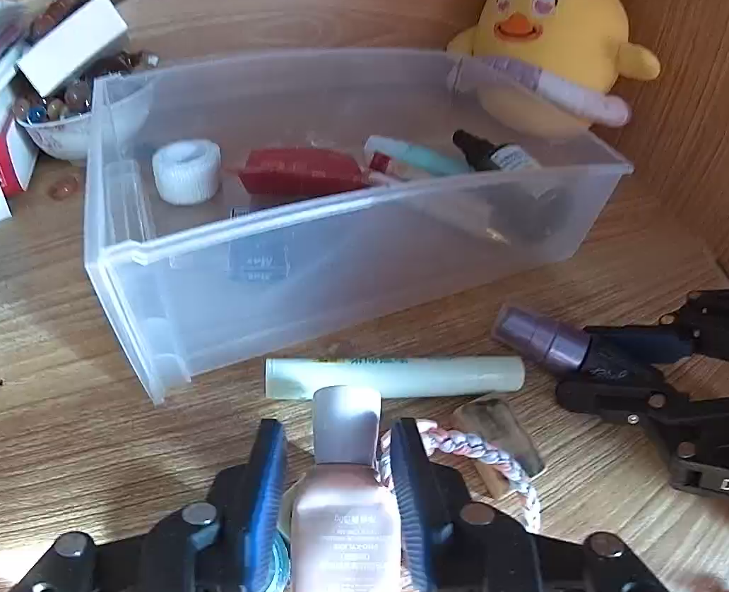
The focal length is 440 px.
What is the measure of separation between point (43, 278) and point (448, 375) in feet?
0.69

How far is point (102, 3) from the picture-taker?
0.619 feet

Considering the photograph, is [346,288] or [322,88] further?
[322,88]

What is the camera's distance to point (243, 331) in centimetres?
15.6

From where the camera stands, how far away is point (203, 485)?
0.446ft

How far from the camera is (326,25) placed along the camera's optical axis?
0.33 m

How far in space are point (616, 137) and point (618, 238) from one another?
0.546 ft

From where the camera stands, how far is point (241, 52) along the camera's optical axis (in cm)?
32.0

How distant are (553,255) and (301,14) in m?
0.28

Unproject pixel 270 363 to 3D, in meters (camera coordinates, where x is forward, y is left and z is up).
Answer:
(0.158, 0.035, -0.025)

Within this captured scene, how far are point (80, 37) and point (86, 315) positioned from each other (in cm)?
18.1

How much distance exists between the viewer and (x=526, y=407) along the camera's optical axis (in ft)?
0.58

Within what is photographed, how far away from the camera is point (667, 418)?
0.13 m

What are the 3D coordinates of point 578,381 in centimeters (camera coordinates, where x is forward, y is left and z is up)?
(16.9, -9.3, -3.6)

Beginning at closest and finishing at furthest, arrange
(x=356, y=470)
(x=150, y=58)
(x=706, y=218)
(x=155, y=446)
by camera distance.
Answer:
(x=356, y=470)
(x=155, y=446)
(x=150, y=58)
(x=706, y=218)

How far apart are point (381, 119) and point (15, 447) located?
0.979 feet

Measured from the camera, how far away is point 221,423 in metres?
0.15

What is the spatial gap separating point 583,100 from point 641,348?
206 mm

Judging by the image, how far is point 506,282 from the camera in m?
0.23

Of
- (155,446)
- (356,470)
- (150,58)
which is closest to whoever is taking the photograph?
(356,470)

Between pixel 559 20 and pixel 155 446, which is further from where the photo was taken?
pixel 559 20

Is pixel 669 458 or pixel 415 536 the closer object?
pixel 415 536

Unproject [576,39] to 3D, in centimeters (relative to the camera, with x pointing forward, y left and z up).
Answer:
(27.3, -17.2, 20.8)
